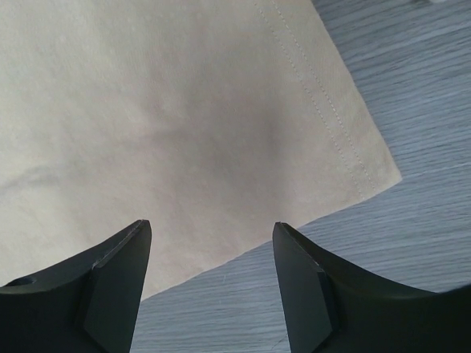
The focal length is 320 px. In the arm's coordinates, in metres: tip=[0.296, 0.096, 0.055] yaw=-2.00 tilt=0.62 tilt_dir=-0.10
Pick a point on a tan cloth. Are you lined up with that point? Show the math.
Tan cloth: pixel (209, 119)
Where the gripper would land if lowered straight down: (226, 202)
Error right in the picture ≈ -0.010 m
Error up in the picture ≈ 0.048 m
Picture right, in the arm's axes = (cos(yaw), sin(yaw)) = (cos(-2.00), sin(-2.00)) = (-0.416, -0.909)
Picture up, in the arm's axes = (-sin(yaw), cos(yaw)) = (0.909, -0.416)
Move = error right × picture right + error up × picture up = -0.010 × (-0.416, -0.909) + 0.048 × (0.909, -0.416) = (0.048, -0.011) m
New position = tip + move = (0.296, 0.096) + (0.048, -0.011) = (0.344, 0.085) m
Length of the move = √(0.048² + (-0.011)²) = 0.049 m
Lined up (within 0.02 m)? 0.049 ≥ 0.02, so no
